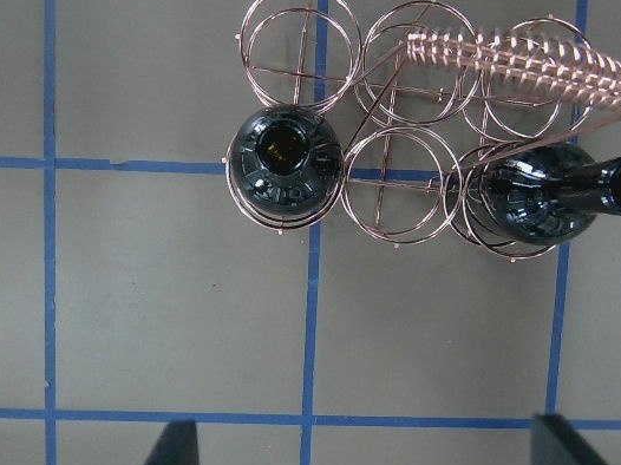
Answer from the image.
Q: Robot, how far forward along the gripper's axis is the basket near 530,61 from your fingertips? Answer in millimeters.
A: 33 millimeters
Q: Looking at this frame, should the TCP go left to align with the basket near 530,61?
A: No
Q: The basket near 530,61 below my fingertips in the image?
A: No
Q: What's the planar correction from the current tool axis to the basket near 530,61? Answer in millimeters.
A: Right 58 millimeters / up 112 millimeters
